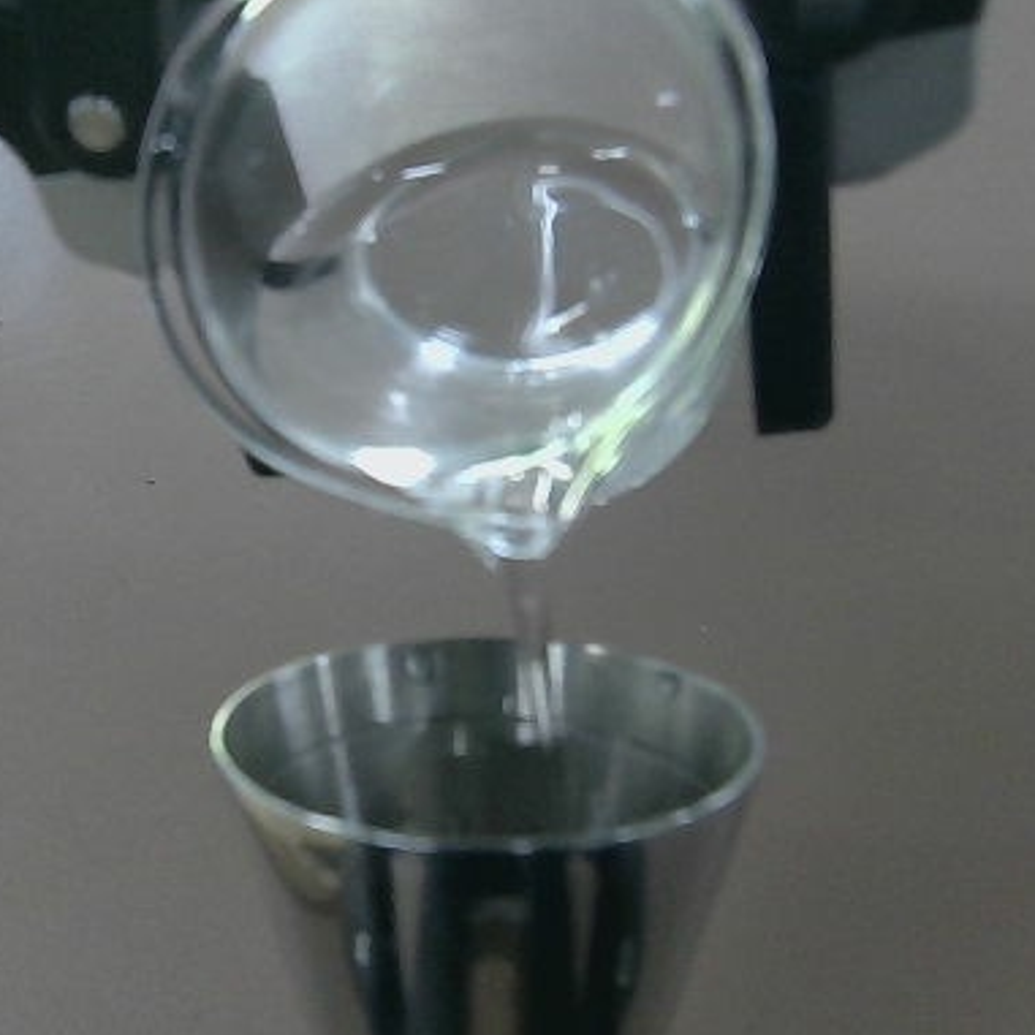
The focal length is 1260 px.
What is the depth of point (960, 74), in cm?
9.6
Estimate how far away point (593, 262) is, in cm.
11.2
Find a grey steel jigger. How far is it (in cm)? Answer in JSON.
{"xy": [501, 884], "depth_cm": 9.5}
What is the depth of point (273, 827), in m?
0.103
